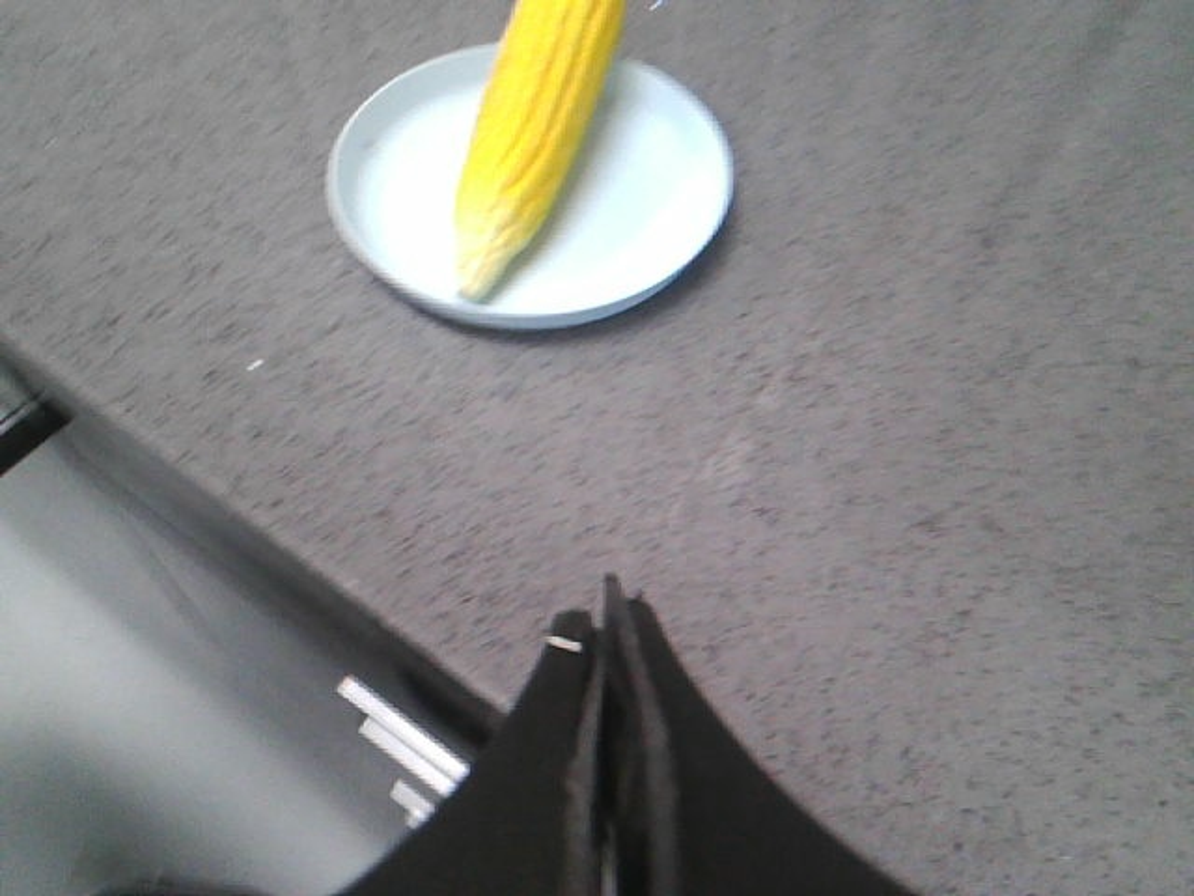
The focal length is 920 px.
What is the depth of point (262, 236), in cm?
42.1
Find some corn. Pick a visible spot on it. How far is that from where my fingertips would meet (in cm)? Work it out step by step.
Where the fingertips would meet: pixel (614, 678), depth ≈ 11.7 cm
Corn: pixel (541, 98), depth ≈ 40.8 cm
Forward = object depth - fingertip depth = 40.8 - 11.7 = 29.1 cm
Right of the fingertips ≈ -2.5 cm
Down from the fingertips ≈ -17.7 cm
Straight-line distance = sqrt(forward^2 + right^2 + down^2) = sqrt(29.1^2 + (-2.5)^2 + (-17.7)^2) = 34.2 cm
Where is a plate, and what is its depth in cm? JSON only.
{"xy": [644, 200], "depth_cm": 44.1}
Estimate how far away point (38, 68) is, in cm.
48.0
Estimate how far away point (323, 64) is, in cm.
49.4
